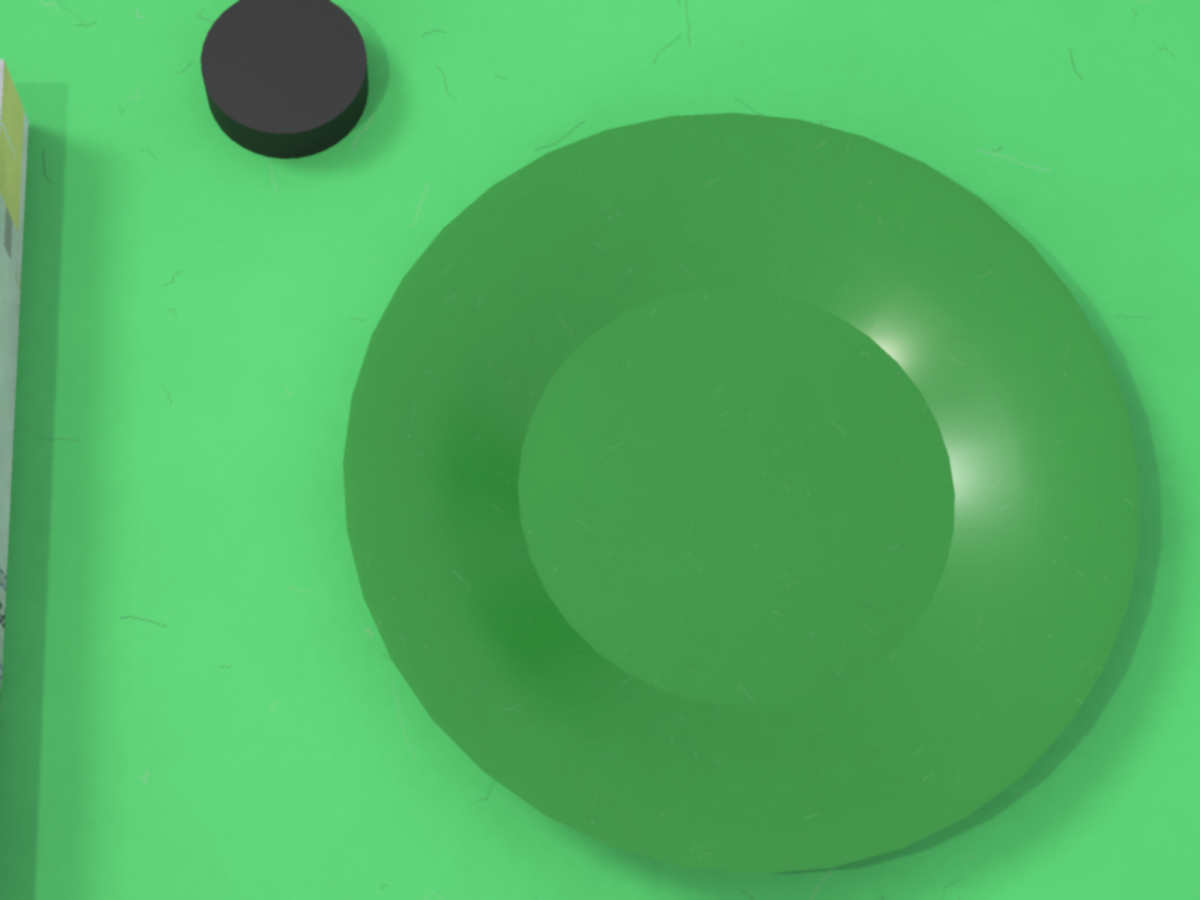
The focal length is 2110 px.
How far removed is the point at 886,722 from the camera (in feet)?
1.429

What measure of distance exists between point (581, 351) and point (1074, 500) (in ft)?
0.365

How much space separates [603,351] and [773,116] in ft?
0.243

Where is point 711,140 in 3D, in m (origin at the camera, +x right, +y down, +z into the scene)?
(0.025, -0.069, 0.470)

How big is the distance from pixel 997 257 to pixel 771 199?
5.2 centimetres

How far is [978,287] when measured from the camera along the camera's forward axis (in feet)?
1.529

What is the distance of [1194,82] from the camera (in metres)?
0.503

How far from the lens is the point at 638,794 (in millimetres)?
422

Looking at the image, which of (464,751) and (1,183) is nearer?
(464,751)

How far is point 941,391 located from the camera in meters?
0.465

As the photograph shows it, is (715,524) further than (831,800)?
Yes

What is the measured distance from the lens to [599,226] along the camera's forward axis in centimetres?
46.7

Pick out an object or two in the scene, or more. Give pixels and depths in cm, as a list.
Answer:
- cap [285,75]: 47.4 cm

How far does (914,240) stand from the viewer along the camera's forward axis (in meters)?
0.469

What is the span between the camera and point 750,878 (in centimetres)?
43.3

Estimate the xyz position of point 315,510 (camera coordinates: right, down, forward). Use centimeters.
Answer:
(-6.1, 1.3, 45.3)

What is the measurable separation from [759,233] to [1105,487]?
0.094 m

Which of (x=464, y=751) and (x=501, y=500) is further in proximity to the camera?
(x=501, y=500)
